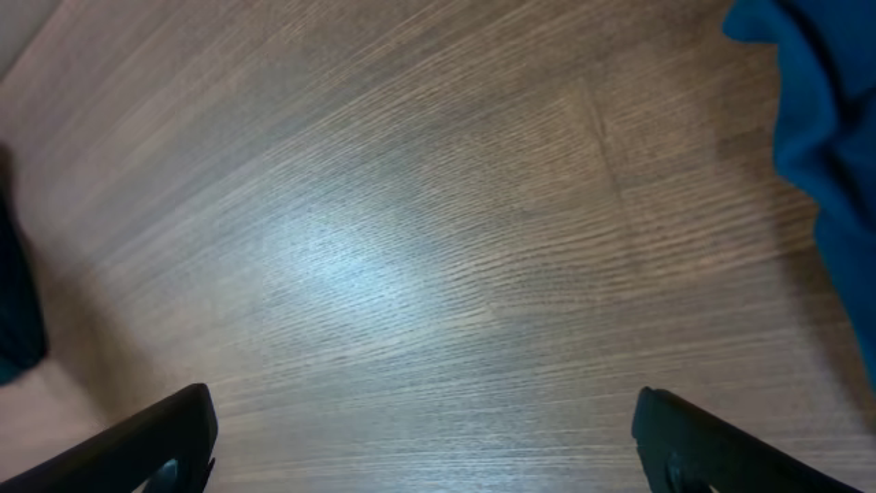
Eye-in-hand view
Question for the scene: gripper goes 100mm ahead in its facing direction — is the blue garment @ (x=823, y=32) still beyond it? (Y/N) N
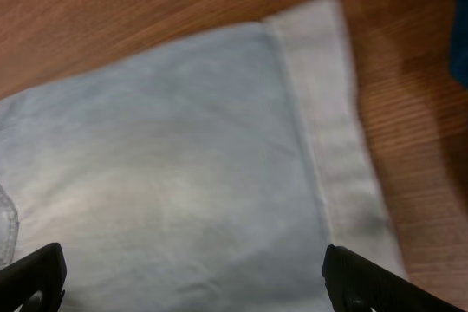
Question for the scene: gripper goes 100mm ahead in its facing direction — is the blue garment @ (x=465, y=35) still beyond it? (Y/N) N
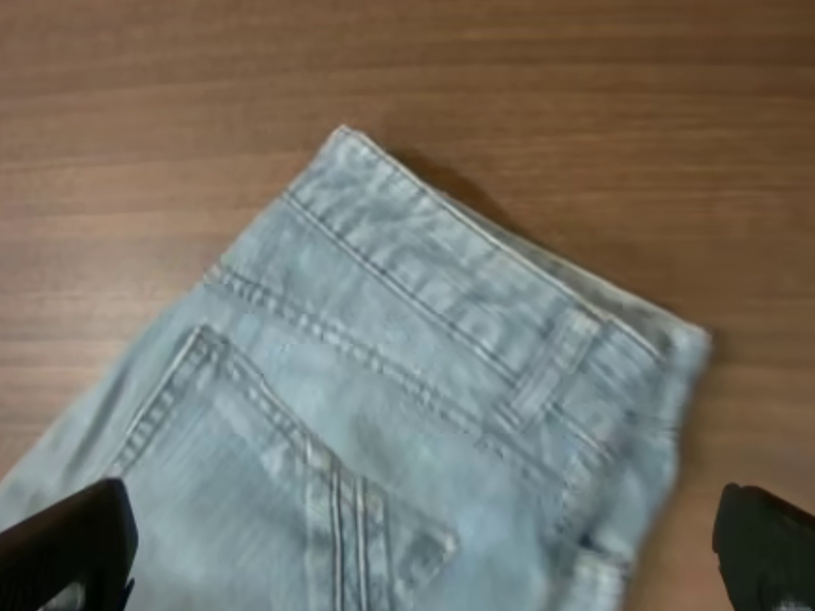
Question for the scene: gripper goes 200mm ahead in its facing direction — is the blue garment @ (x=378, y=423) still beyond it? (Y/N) N
